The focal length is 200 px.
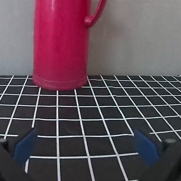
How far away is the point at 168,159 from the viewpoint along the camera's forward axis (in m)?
0.07

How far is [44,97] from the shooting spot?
0.40 m

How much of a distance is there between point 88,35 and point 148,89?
0.20 meters

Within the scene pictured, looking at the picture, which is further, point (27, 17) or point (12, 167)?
point (27, 17)

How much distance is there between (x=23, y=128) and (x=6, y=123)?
3.1cm

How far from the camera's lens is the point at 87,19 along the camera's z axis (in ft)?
1.31

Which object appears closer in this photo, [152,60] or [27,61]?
[27,61]

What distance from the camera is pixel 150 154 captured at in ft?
0.33

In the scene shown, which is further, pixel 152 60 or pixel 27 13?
pixel 152 60

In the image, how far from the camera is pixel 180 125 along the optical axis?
332mm

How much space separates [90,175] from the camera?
0.22 metres

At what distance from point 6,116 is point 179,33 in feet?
1.78

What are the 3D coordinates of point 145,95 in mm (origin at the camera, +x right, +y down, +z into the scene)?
(125, 13, 445)

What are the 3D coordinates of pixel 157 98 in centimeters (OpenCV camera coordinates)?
(15.3, 1.8, 43.8)

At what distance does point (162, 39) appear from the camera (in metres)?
0.56

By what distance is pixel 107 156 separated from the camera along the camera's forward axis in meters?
0.25

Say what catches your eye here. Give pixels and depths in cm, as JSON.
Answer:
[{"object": "table", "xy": [143, 116], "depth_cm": 35.9}, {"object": "tall pink thermos", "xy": [62, 15], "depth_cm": 38.4}]

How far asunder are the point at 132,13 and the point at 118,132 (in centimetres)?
36.2
